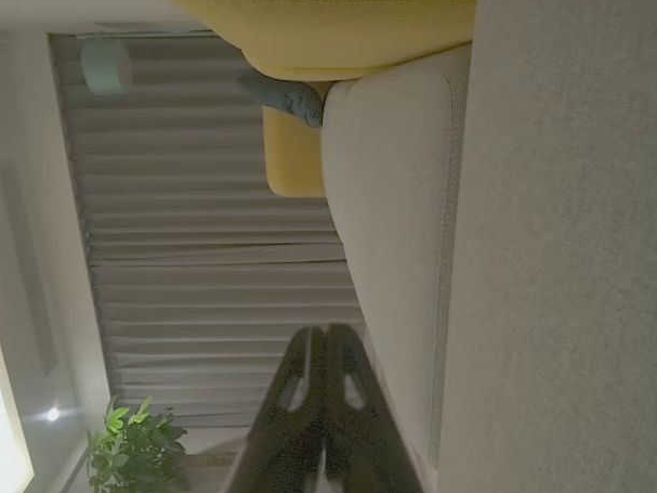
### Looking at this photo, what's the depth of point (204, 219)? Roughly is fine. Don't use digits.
three hundred ninety-three centimetres

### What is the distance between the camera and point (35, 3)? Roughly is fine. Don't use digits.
two hundred forty-three centimetres

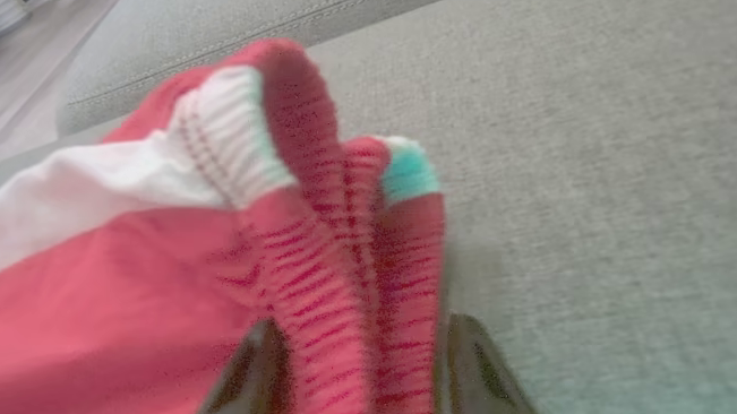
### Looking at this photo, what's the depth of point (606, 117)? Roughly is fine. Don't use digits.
fourteen centimetres

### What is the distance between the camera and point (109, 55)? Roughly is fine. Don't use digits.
fifty-one centimetres

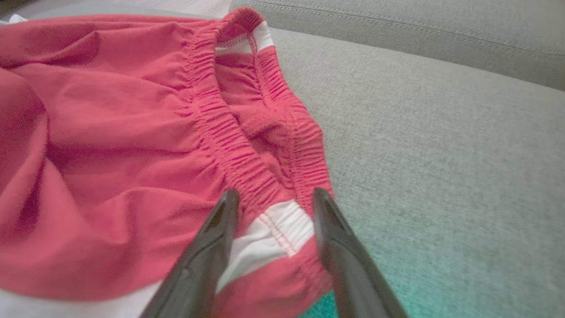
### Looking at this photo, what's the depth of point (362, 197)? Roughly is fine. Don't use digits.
twelve centimetres

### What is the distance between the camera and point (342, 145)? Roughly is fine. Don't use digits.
fifteen centimetres

